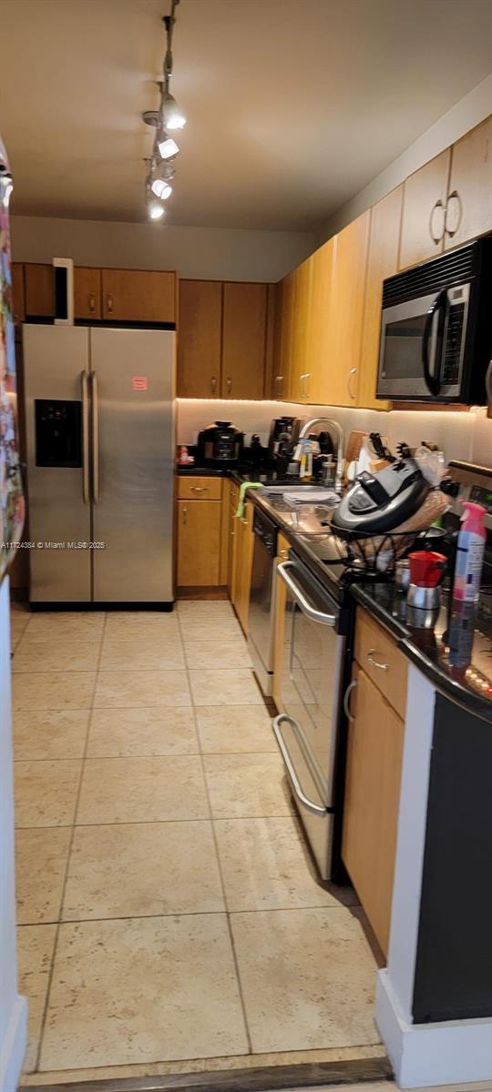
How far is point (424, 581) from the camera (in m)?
1.752
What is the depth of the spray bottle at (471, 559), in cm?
175.4
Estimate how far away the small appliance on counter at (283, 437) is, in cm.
522.3
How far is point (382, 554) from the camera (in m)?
2.064
